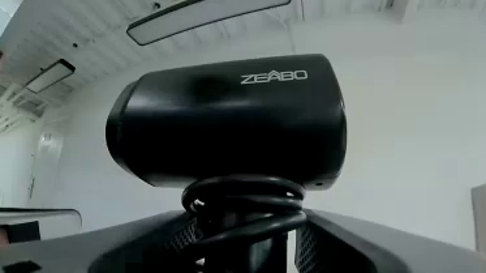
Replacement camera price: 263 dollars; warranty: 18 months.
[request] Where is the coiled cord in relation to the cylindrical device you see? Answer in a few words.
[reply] Directly under it
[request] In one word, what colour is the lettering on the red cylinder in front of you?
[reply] Neither: the cylinder is black, with white lettering, so: white
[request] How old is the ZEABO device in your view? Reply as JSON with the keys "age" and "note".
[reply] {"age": null, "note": "can't tell from the photo"}
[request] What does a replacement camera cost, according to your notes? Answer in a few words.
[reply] 263 dollars
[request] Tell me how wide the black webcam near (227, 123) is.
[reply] 5.8 cm
